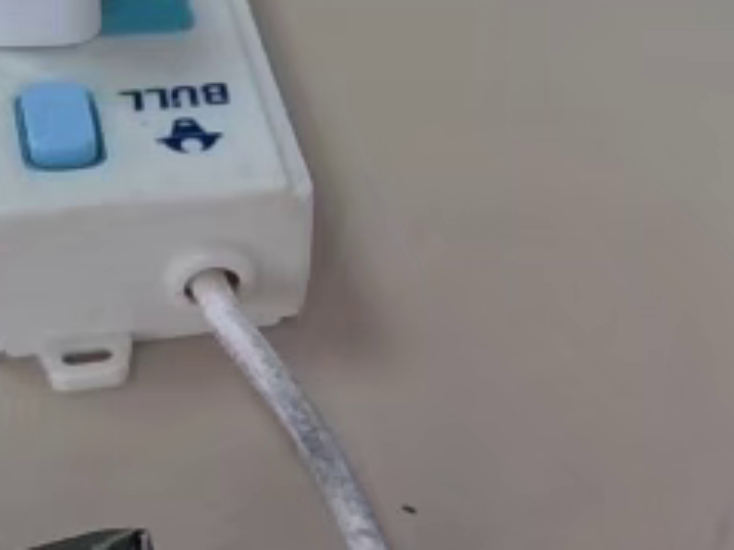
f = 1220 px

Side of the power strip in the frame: left.
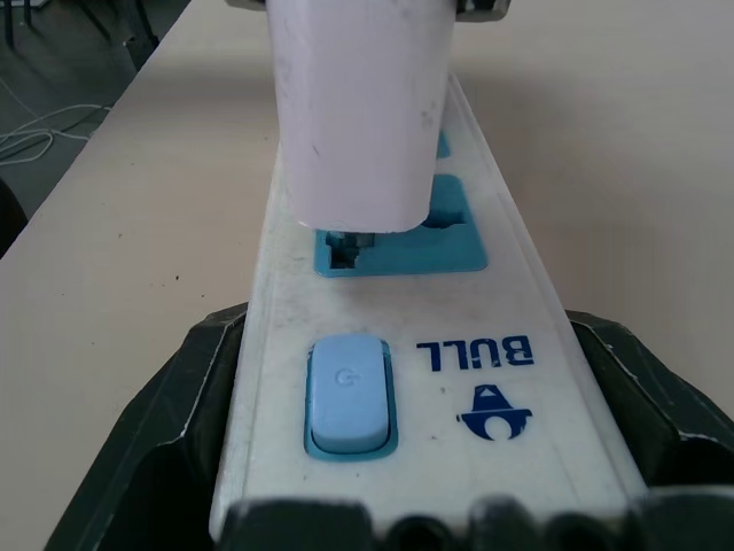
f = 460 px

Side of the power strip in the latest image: right.
